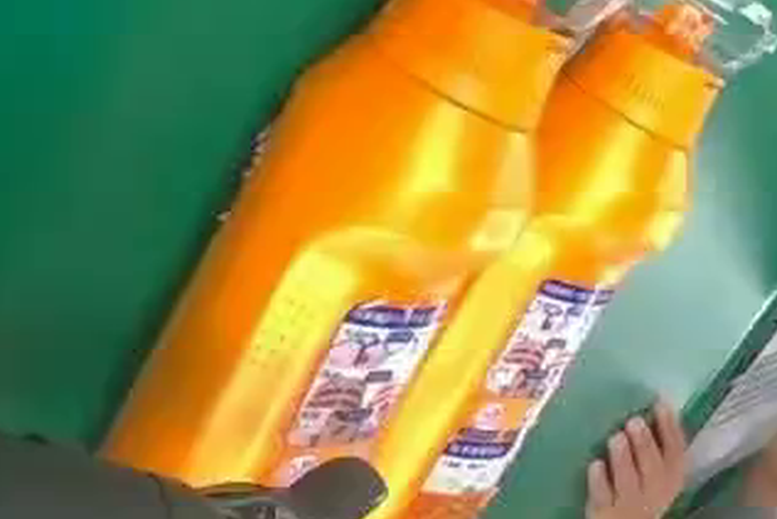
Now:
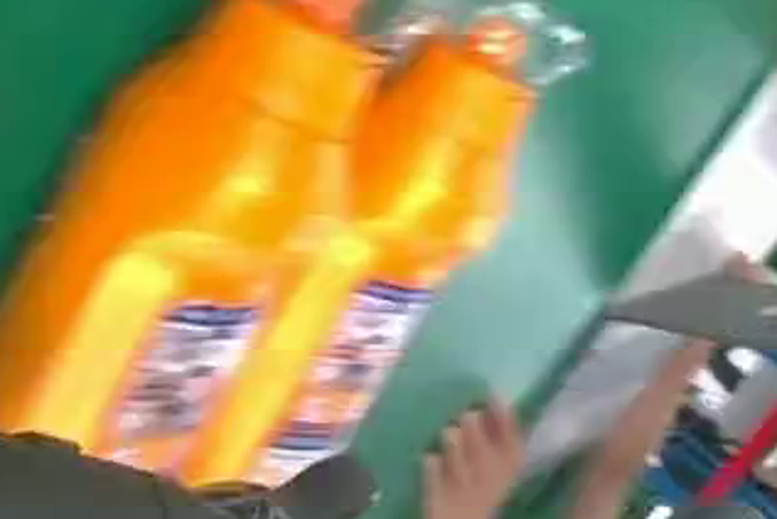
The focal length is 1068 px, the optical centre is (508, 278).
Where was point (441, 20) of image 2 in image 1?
[627, 1]
